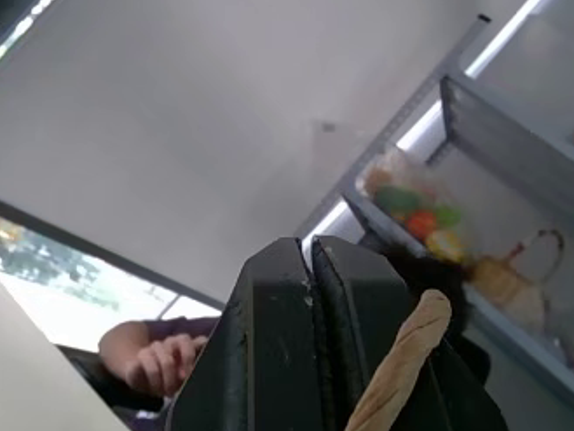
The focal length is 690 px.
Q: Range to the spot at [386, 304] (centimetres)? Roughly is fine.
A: About 7 cm from the camera.
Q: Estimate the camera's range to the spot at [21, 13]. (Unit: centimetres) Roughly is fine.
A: The camera is 100 cm from the spot at [21, 13].
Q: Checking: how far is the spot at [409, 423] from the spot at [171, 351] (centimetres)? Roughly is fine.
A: The distance is about 93 cm.
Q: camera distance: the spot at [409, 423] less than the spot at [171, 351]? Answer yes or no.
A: Yes.
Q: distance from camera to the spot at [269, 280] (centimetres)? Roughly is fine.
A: It's roughly 8 cm from the lens.
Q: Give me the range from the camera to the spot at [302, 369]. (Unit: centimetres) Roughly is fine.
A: It's 7 cm away.
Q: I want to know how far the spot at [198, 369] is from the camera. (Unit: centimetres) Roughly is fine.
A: 7 cm from the camera.
